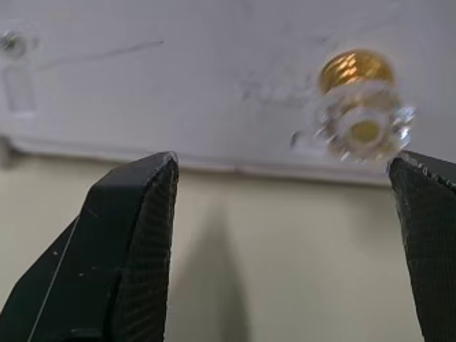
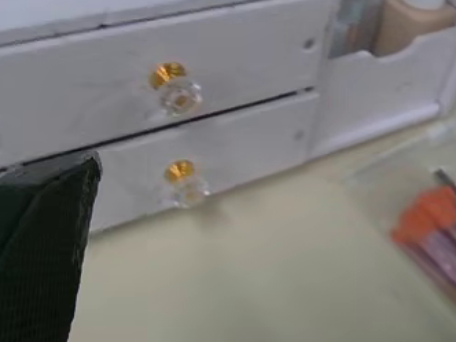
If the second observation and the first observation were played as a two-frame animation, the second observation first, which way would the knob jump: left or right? Right
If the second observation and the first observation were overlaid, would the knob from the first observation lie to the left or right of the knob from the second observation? Right
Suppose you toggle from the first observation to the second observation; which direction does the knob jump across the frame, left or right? Left
